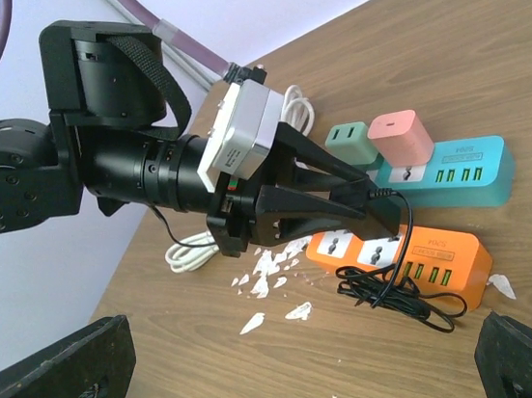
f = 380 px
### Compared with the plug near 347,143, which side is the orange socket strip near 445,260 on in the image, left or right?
right

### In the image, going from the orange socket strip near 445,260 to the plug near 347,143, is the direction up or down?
up

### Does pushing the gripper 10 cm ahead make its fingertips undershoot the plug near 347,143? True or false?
true

